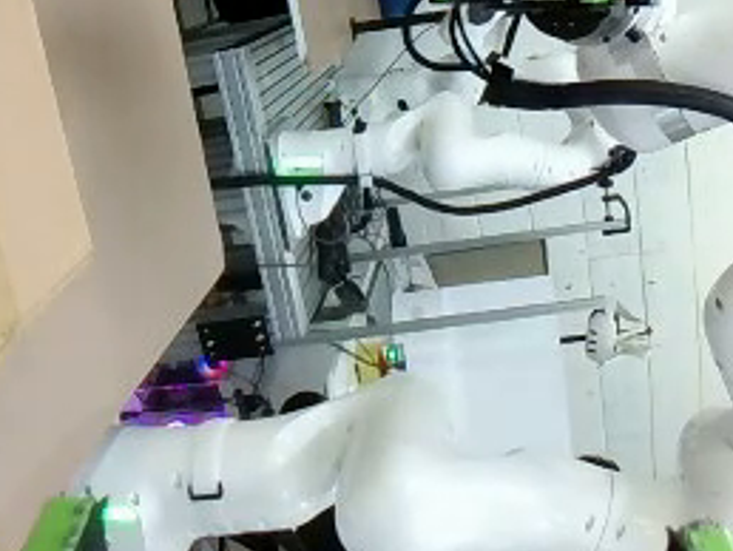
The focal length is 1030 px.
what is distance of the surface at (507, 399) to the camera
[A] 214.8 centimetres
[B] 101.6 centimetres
[A] 214.8 centimetres

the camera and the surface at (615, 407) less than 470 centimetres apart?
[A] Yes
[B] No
[A] Yes

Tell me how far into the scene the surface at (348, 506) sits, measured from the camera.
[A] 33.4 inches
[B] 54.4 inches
[A] 33.4 inches

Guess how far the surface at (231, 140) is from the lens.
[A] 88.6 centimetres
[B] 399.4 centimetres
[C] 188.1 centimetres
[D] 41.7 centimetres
[C] 188.1 centimetres

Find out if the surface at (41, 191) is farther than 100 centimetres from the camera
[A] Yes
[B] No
[B] No

